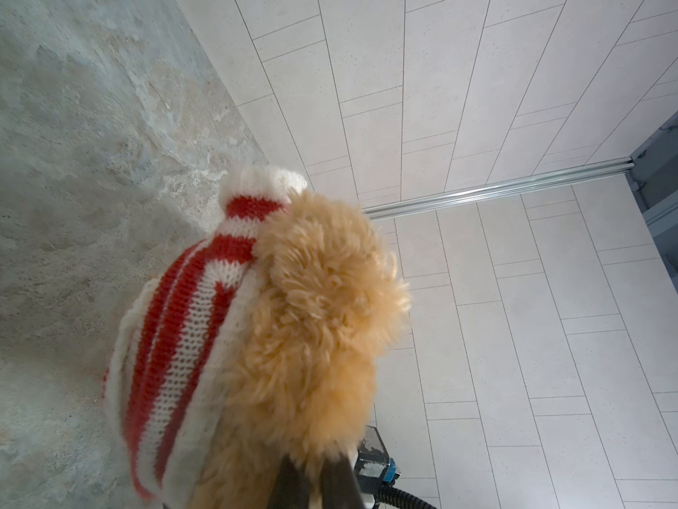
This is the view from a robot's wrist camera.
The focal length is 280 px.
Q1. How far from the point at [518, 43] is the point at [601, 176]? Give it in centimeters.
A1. 58.5 cm

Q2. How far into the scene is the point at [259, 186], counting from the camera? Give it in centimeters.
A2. 11.0 cm

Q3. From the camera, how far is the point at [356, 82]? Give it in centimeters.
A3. 59.0 cm

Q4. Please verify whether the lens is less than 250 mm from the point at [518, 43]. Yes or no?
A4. no

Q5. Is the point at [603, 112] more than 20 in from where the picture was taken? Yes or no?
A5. yes

